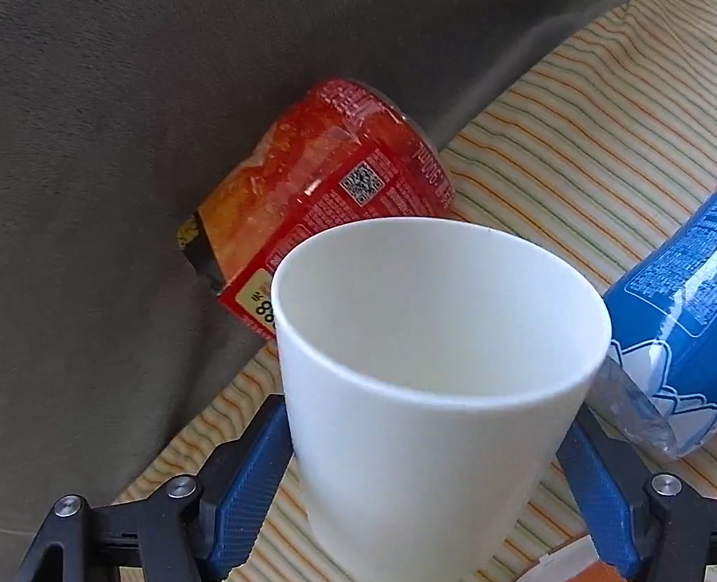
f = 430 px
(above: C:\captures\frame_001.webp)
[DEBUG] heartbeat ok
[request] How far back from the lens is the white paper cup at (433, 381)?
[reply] ~5 in.
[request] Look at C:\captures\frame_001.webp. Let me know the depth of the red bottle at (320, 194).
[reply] ~5 in.
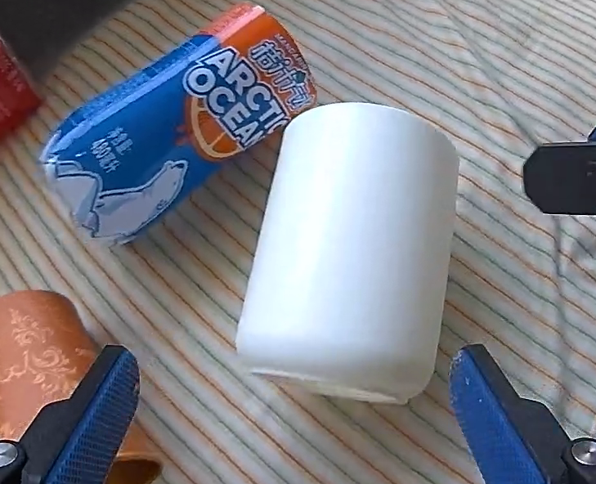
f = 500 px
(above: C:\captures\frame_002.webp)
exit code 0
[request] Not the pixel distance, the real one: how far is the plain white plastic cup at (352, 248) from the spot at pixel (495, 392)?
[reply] ~3 in.
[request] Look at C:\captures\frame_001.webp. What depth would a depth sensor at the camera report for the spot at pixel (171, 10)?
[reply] ~4 in.
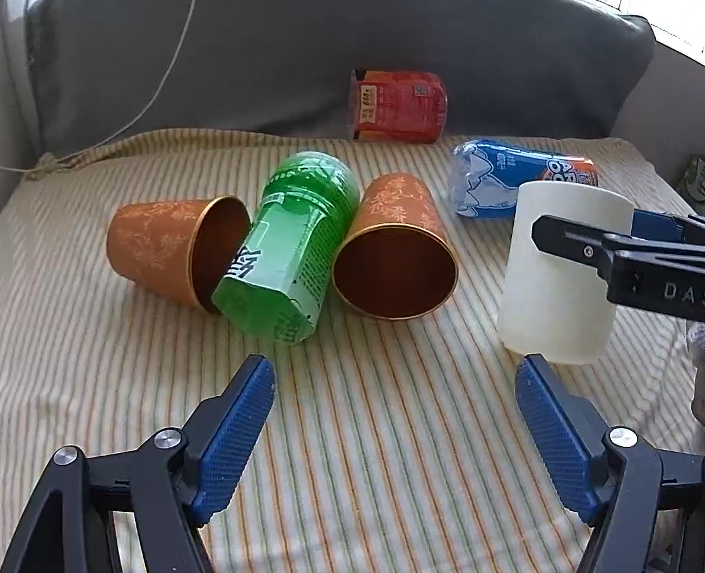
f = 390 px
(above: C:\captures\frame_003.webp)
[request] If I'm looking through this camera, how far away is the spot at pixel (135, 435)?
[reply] ~7 in.
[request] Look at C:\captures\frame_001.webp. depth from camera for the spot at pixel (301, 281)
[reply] ~4 in.
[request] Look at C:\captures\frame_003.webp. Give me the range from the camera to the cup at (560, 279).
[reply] ~7 in.
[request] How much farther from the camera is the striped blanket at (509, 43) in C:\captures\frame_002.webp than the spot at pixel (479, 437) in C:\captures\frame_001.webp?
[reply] 8 in.
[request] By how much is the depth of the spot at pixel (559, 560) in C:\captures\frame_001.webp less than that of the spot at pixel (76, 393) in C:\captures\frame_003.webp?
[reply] 3 in.
